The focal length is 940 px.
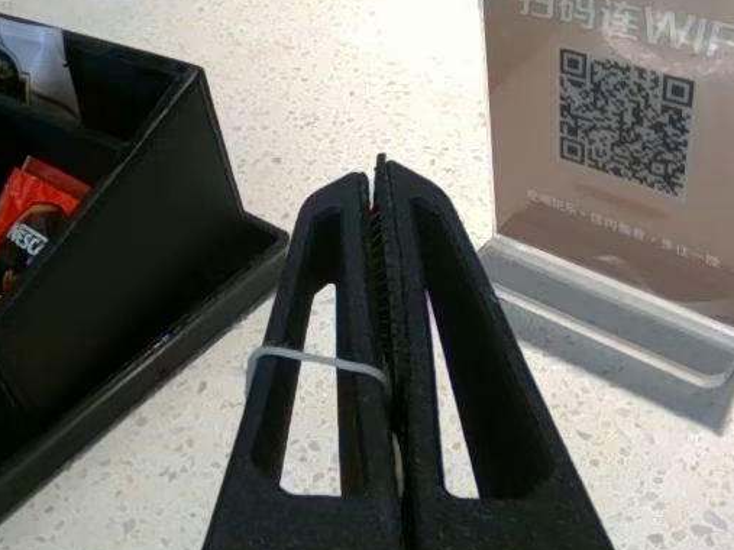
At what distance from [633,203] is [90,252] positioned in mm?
183

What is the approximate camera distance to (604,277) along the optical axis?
346mm

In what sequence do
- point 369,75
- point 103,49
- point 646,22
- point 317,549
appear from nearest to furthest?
point 317,549 < point 646,22 < point 103,49 < point 369,75

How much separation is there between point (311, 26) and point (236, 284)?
218 mm

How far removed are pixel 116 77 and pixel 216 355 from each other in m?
0.114

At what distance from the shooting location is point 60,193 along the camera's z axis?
0.345 metres

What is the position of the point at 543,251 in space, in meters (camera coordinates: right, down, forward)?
(0.066, -0.010, 0.361)

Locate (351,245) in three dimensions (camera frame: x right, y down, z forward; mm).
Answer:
(-2, -4, 112)

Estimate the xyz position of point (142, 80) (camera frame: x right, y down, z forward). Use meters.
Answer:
(-0.085, -0.074, 0.346)

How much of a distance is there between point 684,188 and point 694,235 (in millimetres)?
18

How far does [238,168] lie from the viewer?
17.40 inches

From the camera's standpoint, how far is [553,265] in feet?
1.174

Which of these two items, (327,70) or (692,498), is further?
(327,70)

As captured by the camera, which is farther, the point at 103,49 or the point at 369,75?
the point at 369,75

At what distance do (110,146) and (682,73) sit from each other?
0.187 m

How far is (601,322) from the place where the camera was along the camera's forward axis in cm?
33.8

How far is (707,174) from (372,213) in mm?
202

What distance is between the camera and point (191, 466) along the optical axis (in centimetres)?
31.6

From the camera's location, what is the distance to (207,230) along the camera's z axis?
36.0cm

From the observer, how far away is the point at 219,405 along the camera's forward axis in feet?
1.100

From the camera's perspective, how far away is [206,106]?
33.8 centimetres

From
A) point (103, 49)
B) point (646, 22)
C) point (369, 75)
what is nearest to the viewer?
point (646, 22)

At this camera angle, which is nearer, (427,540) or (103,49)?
(427,540)
